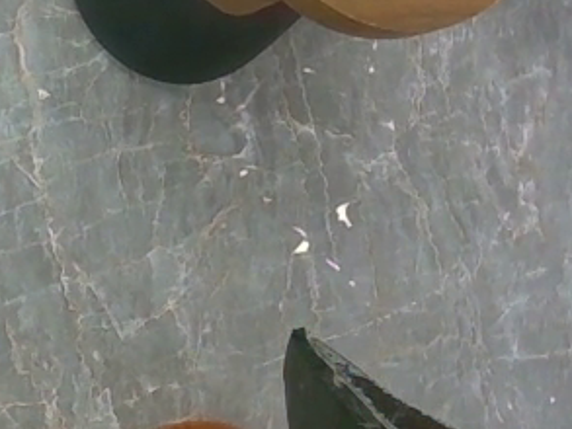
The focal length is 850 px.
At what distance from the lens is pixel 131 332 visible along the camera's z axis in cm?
33.1

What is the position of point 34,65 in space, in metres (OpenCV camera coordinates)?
(-0.095, -0.057, 0.310)

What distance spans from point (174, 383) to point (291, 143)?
11.3 cm

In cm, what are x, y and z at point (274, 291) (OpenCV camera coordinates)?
(-0.6, 3.3, 36.4)

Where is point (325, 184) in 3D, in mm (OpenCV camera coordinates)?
(15, -13, 376)

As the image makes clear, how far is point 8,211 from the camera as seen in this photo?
0.306 metres

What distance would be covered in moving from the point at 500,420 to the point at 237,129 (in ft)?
0.648

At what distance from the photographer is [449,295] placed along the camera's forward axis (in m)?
0.411

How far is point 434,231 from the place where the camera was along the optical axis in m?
0.407

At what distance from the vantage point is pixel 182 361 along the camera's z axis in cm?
34.3

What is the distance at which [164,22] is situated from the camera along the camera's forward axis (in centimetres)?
28.8

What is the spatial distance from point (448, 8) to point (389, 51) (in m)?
0.170

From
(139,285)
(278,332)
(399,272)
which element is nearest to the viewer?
(139,285)

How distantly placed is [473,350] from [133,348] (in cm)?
17.2

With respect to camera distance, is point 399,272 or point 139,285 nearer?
point 139,285

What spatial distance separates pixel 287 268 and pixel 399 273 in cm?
5.8

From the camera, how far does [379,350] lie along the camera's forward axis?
0.392 meters

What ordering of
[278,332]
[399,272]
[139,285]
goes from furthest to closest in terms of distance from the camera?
[399,272], [278,332], [139,285]

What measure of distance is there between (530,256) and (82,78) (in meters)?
0.238

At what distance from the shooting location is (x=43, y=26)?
1.024ft

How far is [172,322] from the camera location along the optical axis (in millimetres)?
340

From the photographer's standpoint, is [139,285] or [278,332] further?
[278,332]
